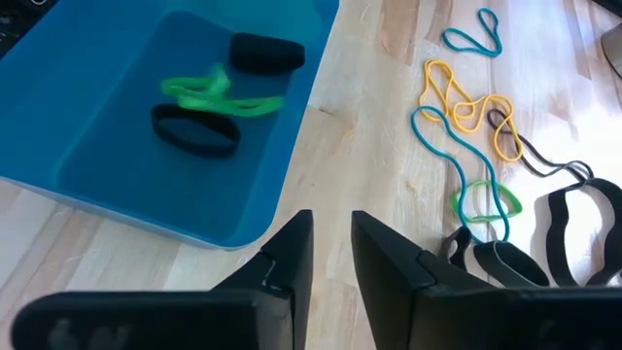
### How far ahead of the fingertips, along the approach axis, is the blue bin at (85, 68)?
8.9 centimeters

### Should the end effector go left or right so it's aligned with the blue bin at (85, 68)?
left

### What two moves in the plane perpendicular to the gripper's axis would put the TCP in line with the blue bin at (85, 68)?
left: 13.6 centimeters / up: 4.9 centimeters

